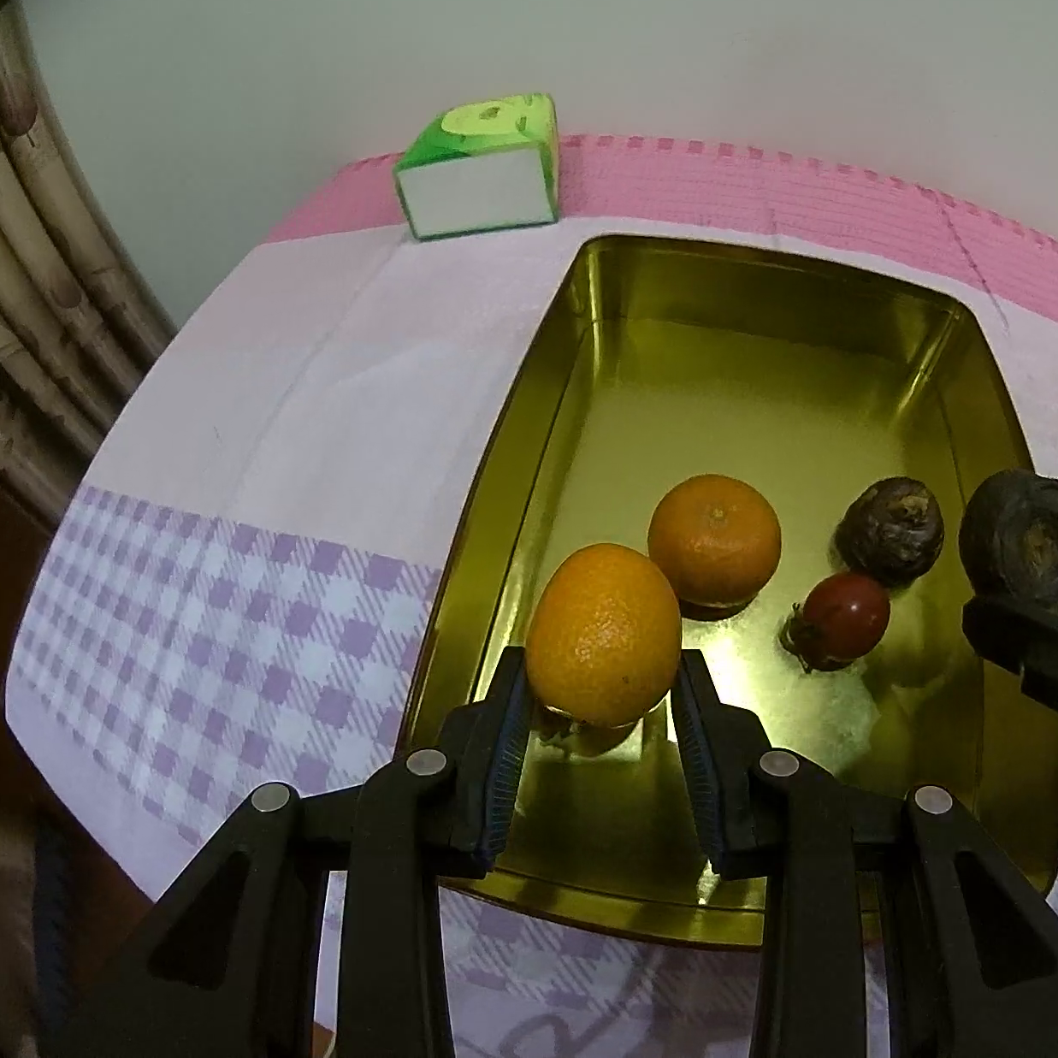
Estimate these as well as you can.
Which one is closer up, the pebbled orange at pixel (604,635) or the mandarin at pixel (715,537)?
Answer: The pebbled orange.
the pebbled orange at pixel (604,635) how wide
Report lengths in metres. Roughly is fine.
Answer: 0.03 metres.
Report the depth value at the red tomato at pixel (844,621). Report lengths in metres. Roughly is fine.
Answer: 0.14 metres.
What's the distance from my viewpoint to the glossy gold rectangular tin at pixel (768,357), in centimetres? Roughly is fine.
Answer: 22 centimetres.
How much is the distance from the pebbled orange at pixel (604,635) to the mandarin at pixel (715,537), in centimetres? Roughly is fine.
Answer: 6 centimetres.
